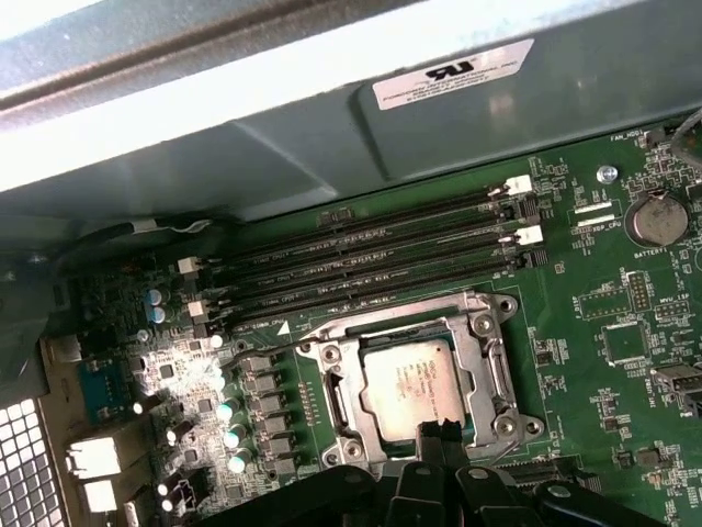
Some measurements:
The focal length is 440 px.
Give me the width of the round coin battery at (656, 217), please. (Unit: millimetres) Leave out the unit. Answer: 23
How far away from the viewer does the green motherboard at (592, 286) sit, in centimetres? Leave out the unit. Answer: 18.5
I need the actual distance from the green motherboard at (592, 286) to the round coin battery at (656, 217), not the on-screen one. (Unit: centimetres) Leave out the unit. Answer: 3.6
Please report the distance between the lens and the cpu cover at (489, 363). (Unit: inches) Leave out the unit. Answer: 7.4
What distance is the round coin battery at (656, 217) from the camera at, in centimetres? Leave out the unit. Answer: 17.5
